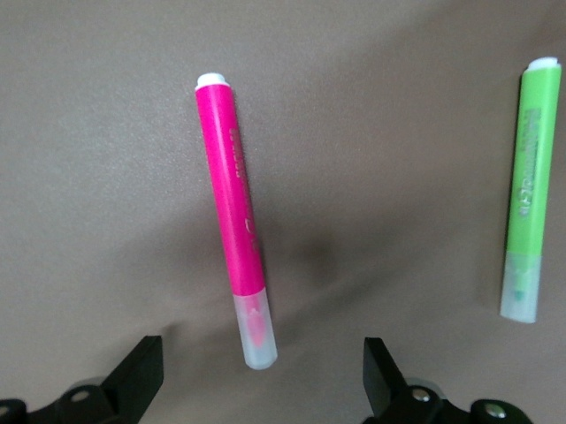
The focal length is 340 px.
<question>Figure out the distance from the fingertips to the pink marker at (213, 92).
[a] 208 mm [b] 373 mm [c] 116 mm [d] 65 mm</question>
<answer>c</answer>
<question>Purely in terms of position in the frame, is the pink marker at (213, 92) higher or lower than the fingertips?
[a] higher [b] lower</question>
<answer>a</answer>
